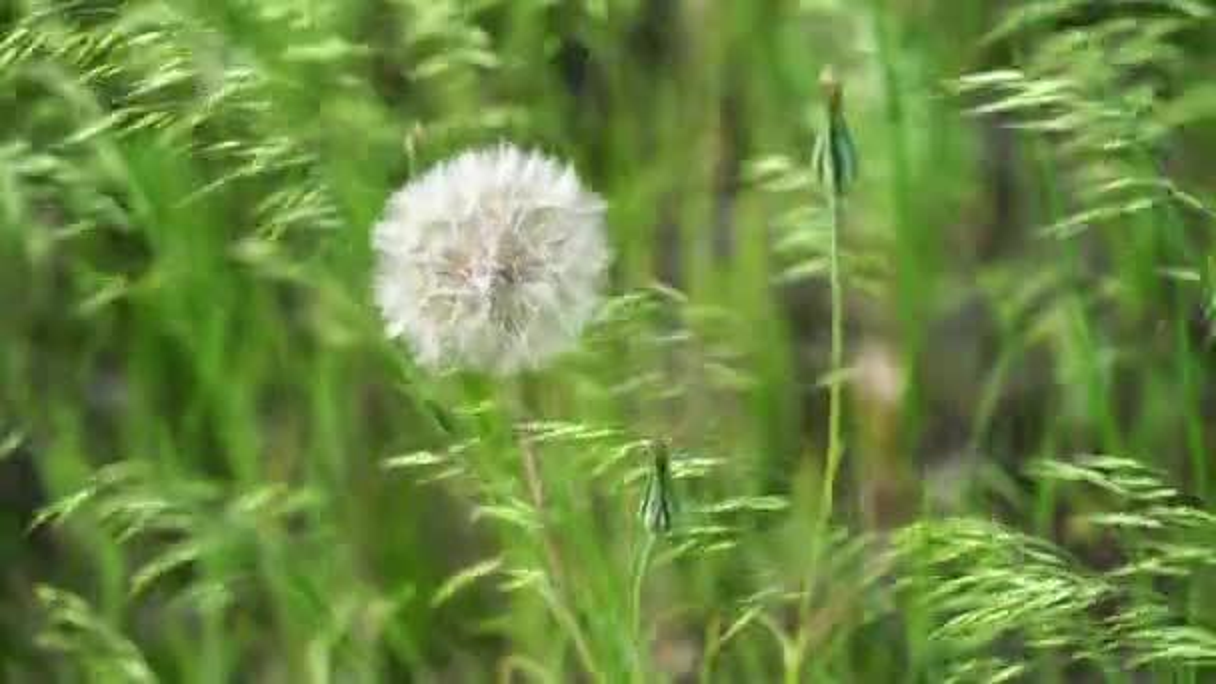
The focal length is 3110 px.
Input: Would you mind estimating how wide the dandelion seed at 491,261 is?
A: 2.4 centimeters B: 5.2 centimeters C: 1.1 centimeters D: 11.1 centimeters
Output: B
Input: The green seed pod at 835,141 is how far from the camera?
A: 59.5 centimeters B: 34.1 centimeters
Output: A
Input: What's the span of the green seed pod at 835,141 along its longest direction in cm?
Output: 2.4 centimeters.
Input: How far does the dandelion seed at 491,261 lie from the point of view of this shot?
A: 19.3 centimeters B: 64.8 centimeters C: 10.5 centimeters D: 35.3 centimeters
Output: B
